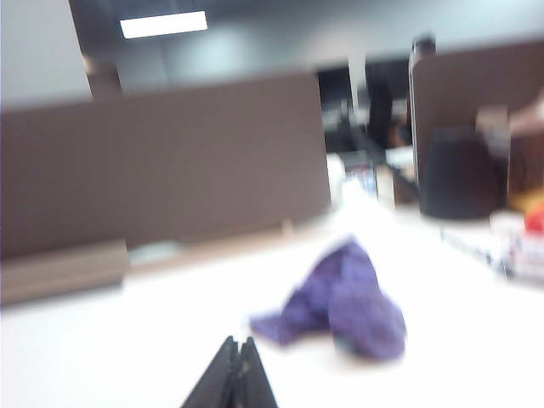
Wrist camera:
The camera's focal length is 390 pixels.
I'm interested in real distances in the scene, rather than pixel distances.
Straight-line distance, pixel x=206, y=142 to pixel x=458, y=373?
0.564 m
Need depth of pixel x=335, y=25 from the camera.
4.296 m
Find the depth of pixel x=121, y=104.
0.702 m
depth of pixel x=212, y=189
0.775 m
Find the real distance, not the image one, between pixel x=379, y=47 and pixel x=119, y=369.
4.510 m
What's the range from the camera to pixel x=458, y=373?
0.369 m
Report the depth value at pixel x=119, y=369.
0.444 m
